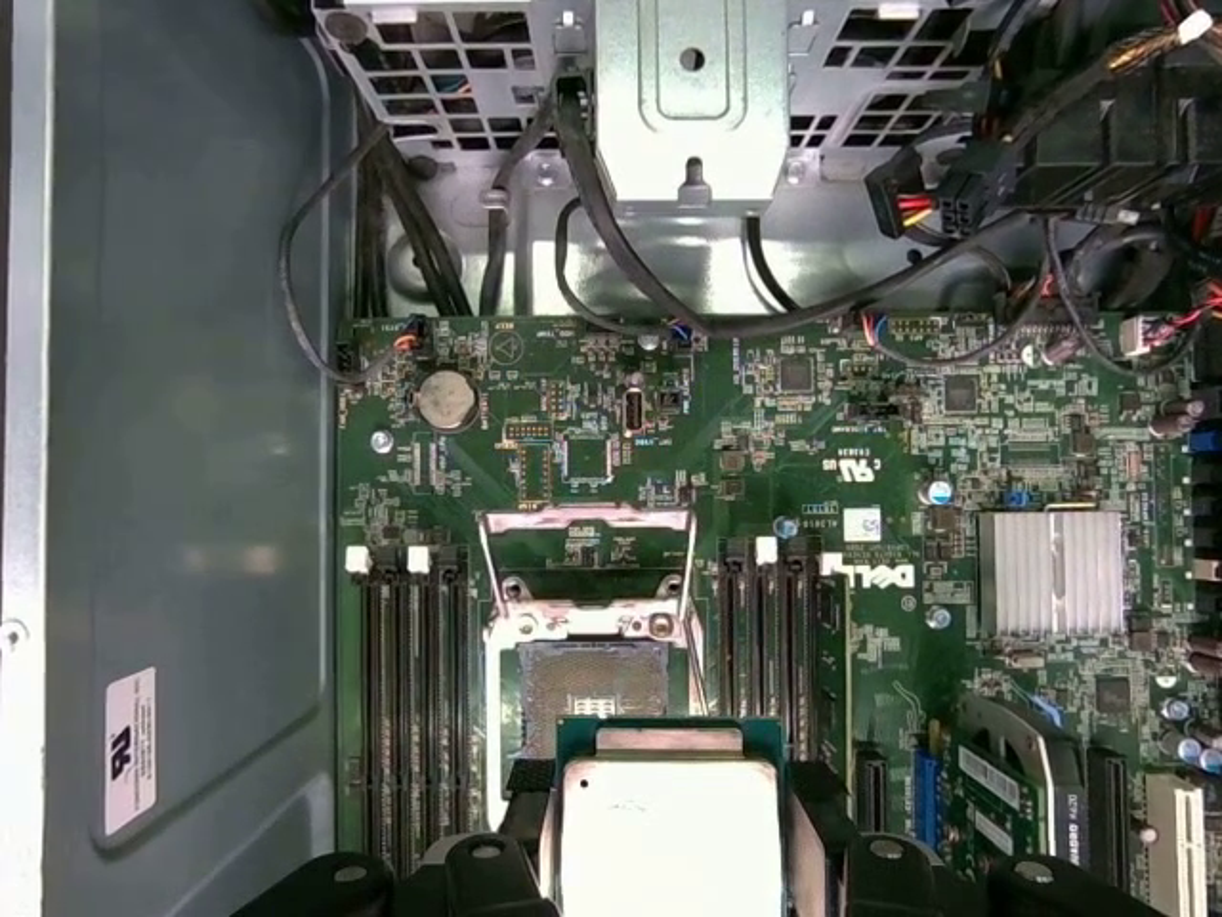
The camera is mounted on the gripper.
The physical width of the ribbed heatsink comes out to 4.7 centimeters.
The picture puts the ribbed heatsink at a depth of 25.2 centimeters.
